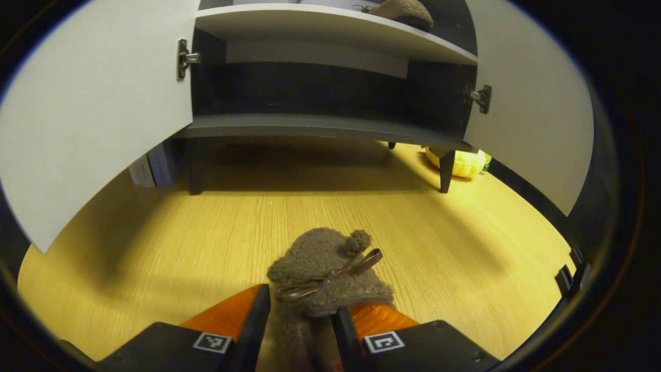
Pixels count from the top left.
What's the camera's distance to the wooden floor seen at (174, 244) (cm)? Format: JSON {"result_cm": 19.8}
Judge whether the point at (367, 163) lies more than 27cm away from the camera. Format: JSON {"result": true}
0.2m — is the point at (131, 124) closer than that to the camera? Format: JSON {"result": true}
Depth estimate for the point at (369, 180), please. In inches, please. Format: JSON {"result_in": 16.0}
